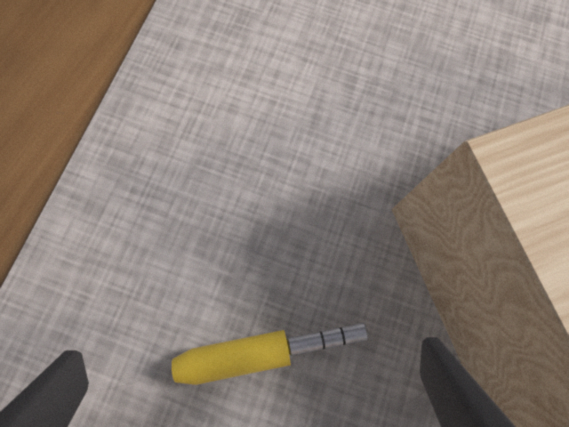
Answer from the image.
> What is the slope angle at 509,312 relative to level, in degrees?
Around 90 deg.
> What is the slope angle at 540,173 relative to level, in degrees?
Around 0 deg.
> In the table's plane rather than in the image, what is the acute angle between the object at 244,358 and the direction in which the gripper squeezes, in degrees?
Around 9 deg.
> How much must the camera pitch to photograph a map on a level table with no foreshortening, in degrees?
Around 15 deg.
